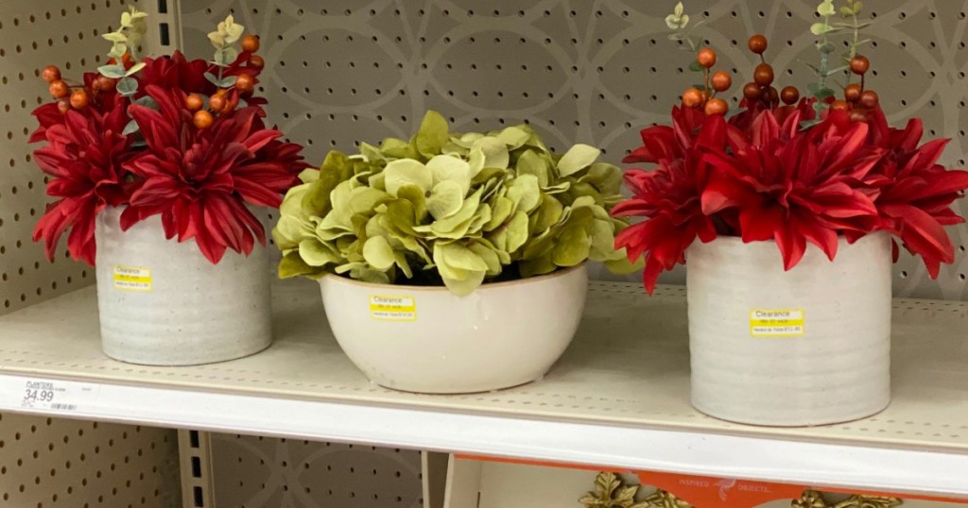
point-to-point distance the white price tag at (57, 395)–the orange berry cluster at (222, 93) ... 0.9 feet
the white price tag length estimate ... 0.2 feet
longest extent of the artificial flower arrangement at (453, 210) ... 0.8 feet
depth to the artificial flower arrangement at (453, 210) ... 4.3 feet
